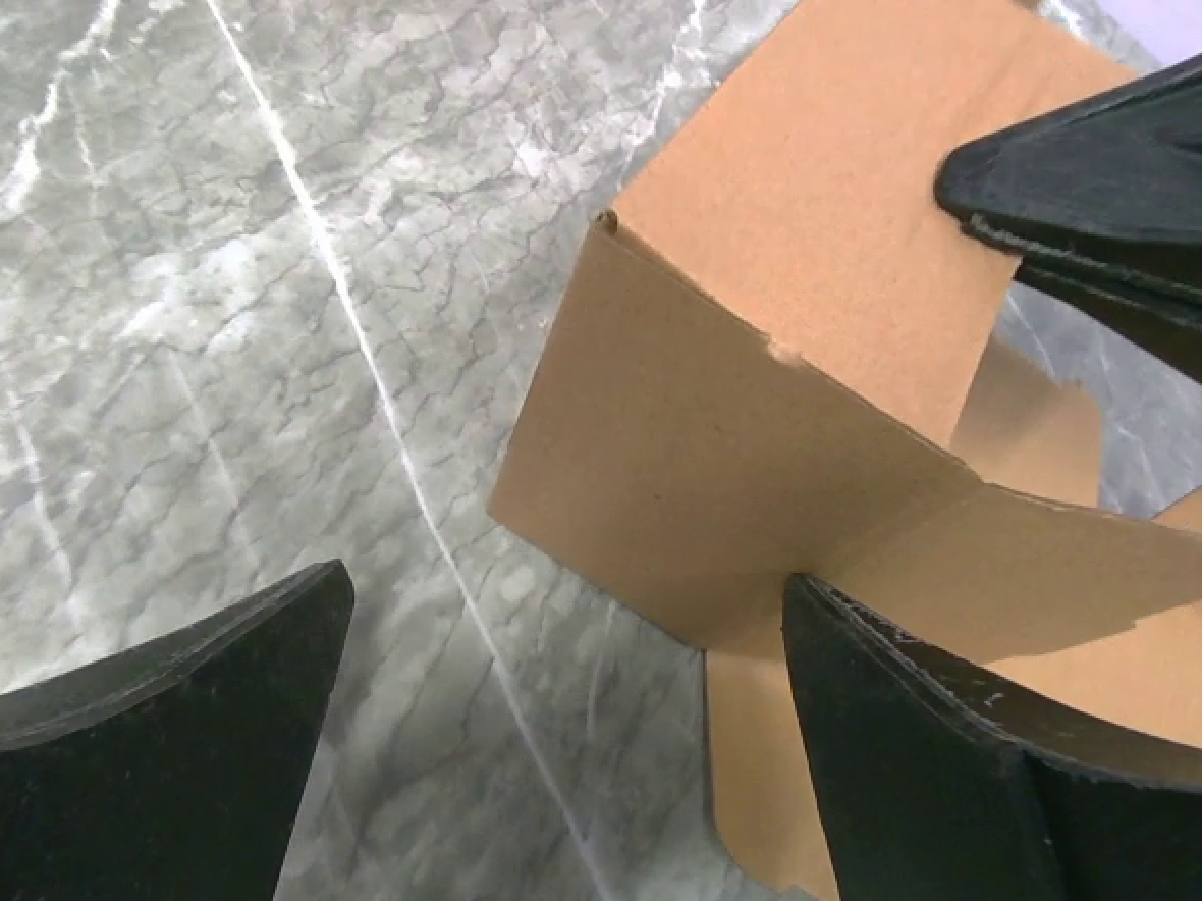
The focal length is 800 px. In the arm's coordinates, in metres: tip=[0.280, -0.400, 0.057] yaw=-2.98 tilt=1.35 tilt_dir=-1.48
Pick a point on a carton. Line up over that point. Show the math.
Carton: pixel (775, 392)
Where the gripper would land: (512, 642)
Gap right in the image ≈ 0.016 m
Gap up in the image ≈ 0.016 m
Image right, in the arm's axes = (cos(yaw), sin(yaw)) = (cos(-2.98), sin(-2.98)) = (-0.987, -0.161)
Image up, in the arm's axes = (-sin(yaw), cos(yaw)) = (0.161, -0.987)
Move = gap right * image right + gap up * image up = 0.016 * (-0.987, -0.161) + 0.016 * (0.161, -0.987) = (-0.013, -0.018) m
New position = tip + move = (0.280, -0.400) + (-0.013, -0.018) = (0.267, -0.418) m
Distance to move = sqrt((-0.013)^2 + (-0.018)^2) = 0.022 m
Lined up already (within 0.02 m)? 0.022 >= 0.02, so no
